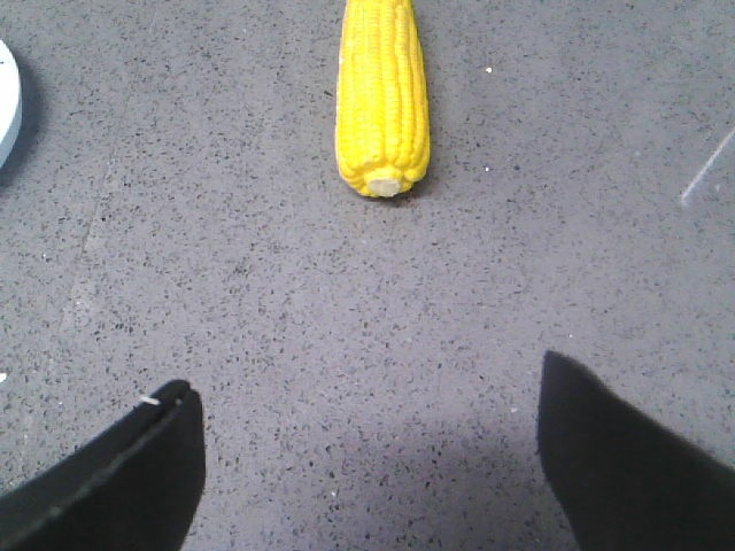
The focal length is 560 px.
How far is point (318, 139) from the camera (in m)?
0.345
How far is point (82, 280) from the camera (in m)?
0.294
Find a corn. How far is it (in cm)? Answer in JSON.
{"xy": [381, 134], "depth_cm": 29.2}
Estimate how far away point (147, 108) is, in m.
0.353
